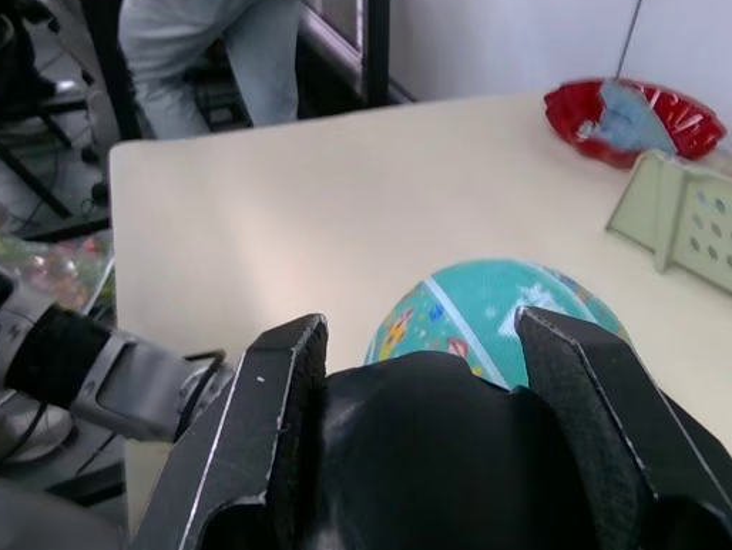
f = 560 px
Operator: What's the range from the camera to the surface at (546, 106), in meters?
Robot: 0.860 m
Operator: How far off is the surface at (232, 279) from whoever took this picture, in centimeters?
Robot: 55.8 cm
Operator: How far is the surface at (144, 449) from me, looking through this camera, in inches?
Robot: 16.1 in
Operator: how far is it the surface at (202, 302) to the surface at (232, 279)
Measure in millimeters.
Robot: 41 mm
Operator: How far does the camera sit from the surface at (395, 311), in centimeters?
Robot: 33.6 cm
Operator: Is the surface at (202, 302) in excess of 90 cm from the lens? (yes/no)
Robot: no
